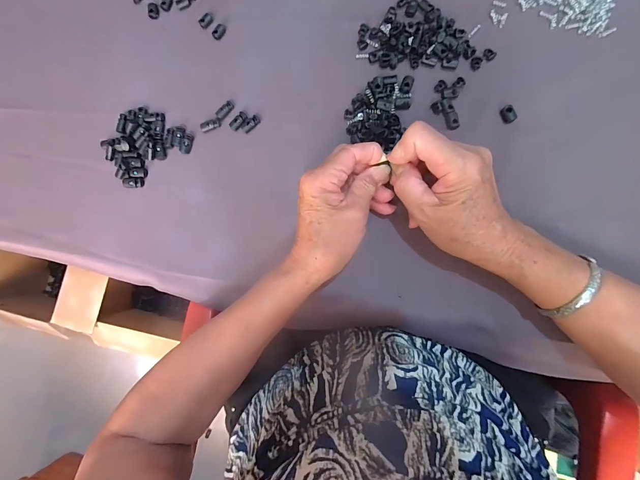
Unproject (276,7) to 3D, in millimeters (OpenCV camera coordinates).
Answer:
(-49, -259, 350)

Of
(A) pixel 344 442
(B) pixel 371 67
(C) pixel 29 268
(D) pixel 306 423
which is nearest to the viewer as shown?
(A) pixel 344 442

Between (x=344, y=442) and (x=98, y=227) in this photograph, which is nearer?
(x=344, y=442)

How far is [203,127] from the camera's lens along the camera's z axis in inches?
13.18

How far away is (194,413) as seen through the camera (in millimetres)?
260

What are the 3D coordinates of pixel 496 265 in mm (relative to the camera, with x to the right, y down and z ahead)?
(136, 19, 242)

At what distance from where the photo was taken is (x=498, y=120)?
304 mm

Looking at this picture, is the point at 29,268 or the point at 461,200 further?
the point at 29,268

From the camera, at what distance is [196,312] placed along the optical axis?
0.348 m

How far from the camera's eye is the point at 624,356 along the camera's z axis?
22.9 centimetres

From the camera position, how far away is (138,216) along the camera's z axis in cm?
34.0

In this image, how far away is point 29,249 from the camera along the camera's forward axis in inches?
14.47

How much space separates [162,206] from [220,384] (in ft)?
0.636

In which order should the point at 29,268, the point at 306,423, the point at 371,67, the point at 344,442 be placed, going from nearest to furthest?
the point at 344,442
the point at 306,423
the point at 371,67
the point at 29,268

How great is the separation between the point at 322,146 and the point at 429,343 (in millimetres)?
239

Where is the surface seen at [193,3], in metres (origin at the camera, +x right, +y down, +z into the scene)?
(-0.144, -0.270, 0.359)

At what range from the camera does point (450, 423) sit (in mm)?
249

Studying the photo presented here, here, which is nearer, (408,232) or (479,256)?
(479,256)

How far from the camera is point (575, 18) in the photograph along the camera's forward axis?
11.97 inches

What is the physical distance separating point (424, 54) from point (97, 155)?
1.208 ft

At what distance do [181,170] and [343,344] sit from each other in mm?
255

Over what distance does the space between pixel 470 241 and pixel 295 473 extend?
0.663 ft

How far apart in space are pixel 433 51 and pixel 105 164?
14.43 inches
